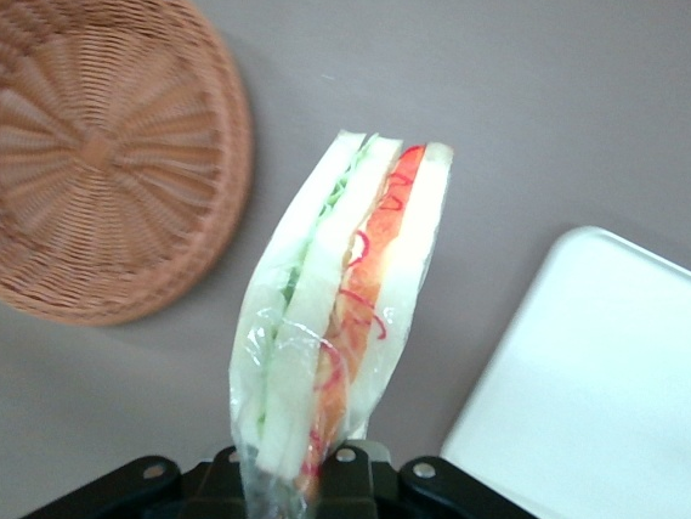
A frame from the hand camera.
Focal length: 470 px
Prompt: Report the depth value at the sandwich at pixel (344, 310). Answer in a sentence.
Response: Relative to the camera, the sandwich at pixel (344, 310) sits at a depth of 12.5 cm.

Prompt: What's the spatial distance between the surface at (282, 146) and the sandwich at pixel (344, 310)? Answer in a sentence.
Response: In the real scene, the surface at (282, 146) and the sandwich at pixel (344, 310) are separated by 31.4 cm, point to point.

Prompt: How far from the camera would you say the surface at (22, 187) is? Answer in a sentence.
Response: From where the picture was taken, the surface at (22, 187) is about 42.4 cm away.

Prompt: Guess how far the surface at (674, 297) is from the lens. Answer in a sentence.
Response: The surface at (674, 297) appears at a camera distance of 40.0 cm.

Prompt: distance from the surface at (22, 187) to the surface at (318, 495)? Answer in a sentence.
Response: In the real scene, the surface at (22, 187) and the surface at (318, 495) are separated by 44.7 cm, point to point.

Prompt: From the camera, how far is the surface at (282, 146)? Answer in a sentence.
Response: In this image, the depth of the surface at (282, 146) is roughly 41.4 cm.

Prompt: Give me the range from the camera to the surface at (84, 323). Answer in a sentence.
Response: Relative to the camera, the surface at (84, 323) sits at a depth of 38.9 cm.

